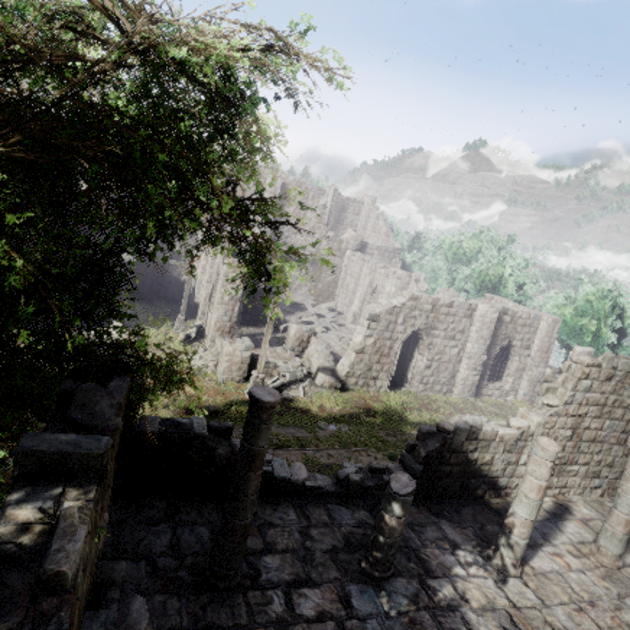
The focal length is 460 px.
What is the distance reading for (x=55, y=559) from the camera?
3.36m

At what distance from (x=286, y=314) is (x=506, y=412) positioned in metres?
16.7

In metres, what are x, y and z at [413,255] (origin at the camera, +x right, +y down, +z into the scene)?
(13.90, -8.61, 64.89)

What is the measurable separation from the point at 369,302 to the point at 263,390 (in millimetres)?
32590

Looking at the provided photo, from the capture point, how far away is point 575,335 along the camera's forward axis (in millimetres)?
34531

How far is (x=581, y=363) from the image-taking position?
573 inches

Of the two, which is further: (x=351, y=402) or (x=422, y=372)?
(x=422, y=372)

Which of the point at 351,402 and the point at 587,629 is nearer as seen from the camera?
the point at 587,629

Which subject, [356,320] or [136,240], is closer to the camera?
[136,240]

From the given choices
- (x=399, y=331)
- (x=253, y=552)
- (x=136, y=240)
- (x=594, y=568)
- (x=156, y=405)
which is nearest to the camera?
(x=136, y=240)

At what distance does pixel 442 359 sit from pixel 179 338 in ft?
51.0

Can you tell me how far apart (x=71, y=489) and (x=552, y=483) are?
15.3 metres

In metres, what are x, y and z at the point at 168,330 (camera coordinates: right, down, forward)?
(-9.70, 0.92, 30.53)

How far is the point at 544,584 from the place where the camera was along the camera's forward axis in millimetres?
11667

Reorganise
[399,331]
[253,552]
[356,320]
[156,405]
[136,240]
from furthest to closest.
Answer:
[356,320]
[399,331]
[156,405]
[253,552]
[136,240]

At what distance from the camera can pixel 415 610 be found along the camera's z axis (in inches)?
391

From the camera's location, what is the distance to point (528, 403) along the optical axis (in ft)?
99.9

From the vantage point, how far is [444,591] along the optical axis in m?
10.6

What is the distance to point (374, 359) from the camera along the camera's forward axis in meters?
26.1

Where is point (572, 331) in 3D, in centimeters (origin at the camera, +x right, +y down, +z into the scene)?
(1896, 111, 3453)

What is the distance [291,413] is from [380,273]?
20416mm

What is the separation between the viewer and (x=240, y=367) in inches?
919

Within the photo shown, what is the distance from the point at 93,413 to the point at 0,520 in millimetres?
1664
